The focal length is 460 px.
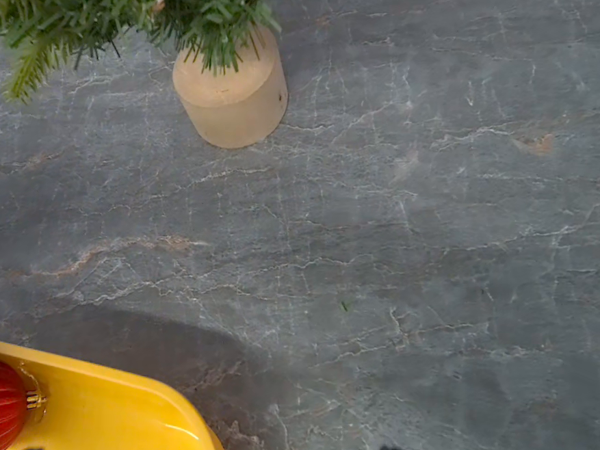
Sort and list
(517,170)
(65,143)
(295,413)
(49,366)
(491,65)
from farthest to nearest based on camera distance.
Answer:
(65,143) → (491,65) → (517,170) → (295,413) → (49,366)

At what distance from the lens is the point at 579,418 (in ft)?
0.855

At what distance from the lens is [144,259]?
1.055ft

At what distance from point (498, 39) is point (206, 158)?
221 millimetres

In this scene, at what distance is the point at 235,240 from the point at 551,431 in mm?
196

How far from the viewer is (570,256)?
293 millimetres

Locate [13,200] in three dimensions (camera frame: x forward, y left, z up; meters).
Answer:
(0.357, 0.249, 0.020)

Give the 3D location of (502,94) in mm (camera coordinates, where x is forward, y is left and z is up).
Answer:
(340, -129, 81)

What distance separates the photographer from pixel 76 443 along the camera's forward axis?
0.893 feet

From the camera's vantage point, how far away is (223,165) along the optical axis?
1.130 ft

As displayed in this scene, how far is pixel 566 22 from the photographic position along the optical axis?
356 mm

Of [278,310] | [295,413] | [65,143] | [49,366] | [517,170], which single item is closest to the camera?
[49,366]

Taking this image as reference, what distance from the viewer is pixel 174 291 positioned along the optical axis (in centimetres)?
30.8

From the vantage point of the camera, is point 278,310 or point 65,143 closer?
point 278,310

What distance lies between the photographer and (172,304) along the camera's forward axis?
0.305 m

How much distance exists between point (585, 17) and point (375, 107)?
14.6 centimetres

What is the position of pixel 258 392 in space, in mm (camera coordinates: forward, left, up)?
(278, 27, -94)

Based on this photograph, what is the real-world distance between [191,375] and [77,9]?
0.210m

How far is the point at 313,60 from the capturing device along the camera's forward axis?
37.3cm

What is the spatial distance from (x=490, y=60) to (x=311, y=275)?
0.189 m

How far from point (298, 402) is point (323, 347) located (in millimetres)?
33

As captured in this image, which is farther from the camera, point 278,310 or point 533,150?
point 533,150

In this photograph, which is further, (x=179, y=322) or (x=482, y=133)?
(x=482, y=133)
